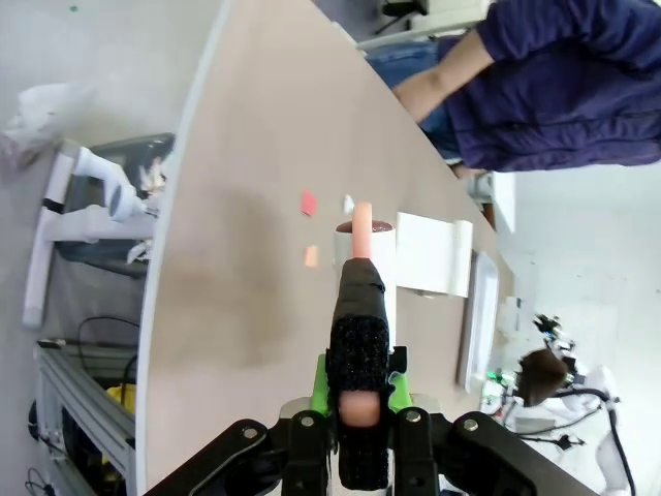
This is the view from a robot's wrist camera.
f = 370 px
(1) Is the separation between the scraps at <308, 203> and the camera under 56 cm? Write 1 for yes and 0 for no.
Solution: 1
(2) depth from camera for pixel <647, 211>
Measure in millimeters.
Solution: I'd say 2875 mm.
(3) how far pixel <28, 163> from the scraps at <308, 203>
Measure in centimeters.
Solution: roughly 77.2 cm
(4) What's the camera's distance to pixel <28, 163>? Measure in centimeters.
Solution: Estimated at 65.9 cm.
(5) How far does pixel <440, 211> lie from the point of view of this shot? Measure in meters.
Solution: Depth: 0.678 m.
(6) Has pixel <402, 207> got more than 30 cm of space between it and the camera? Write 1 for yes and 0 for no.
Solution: 1
